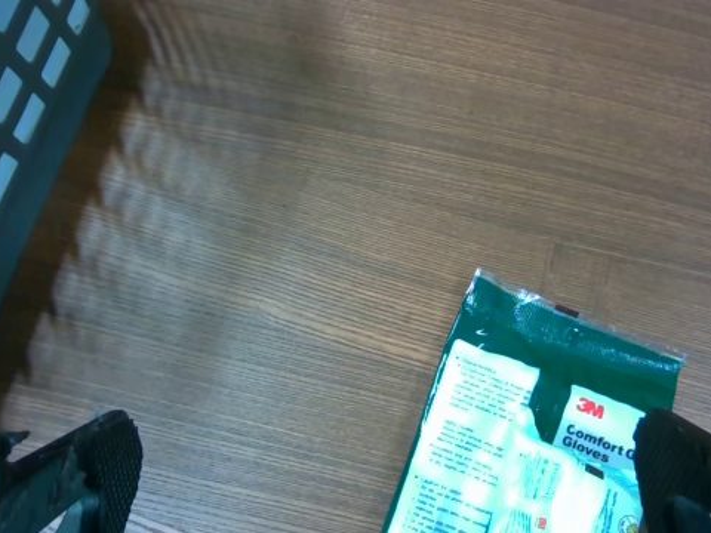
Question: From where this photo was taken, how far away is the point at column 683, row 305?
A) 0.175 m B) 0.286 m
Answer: B

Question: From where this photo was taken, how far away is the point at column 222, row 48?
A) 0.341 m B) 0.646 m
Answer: A

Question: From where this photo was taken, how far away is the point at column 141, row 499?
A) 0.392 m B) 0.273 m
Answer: B

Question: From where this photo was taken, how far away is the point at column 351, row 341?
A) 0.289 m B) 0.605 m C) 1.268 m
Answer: A

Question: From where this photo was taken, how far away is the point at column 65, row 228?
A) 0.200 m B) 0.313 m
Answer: B

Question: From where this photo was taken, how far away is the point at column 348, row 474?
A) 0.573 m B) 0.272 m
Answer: B

